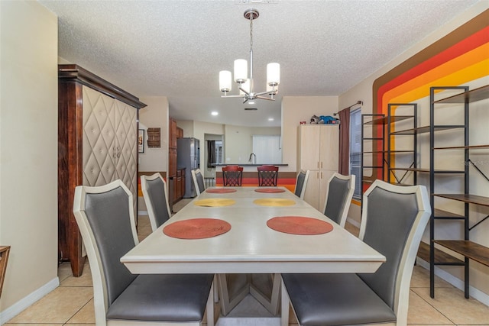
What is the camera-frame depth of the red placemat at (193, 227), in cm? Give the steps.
Opposite edges: (162, 231), (231, 225)
True size across the view ≈ 37.9 cm
Apparent size = √((231 - 162)² + (231 - 225)²) = 69 px
Focal length ≈ 220 px
Distance = focal length · true size / apparent size = 220 · 37.9 / 69 = 120.8 cm
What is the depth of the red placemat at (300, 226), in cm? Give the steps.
Opposite edges: (266, 223), (333, 228)
True size across the view ≈ 38.6 cm
Apparent size = √((333 - 266)² + (228 - 223)²) = 67 px
Distance = focal length · true size / apparent size = 220 · 38.6 / 67 = 126.7 cm
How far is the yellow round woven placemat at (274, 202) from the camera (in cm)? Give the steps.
Opposite edges: (253, 202), (295, 202)
True size across the view ≈ 37.3 cm
Apparent size = 295 - 253 = 42 px
Distance = focal length · true size / apparent size = 220 · 37.3 / 42 = 195.4 cm
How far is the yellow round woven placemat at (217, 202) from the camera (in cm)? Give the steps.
Opposite edges: (194, 202), (235, 202)
True size across the view ≈ 35.6 cm
Apparent size = 235 - 194 = 41 px
Distance = focal length · true size / apparent size = 220 · 35.6 / 41 = 191.0 cm
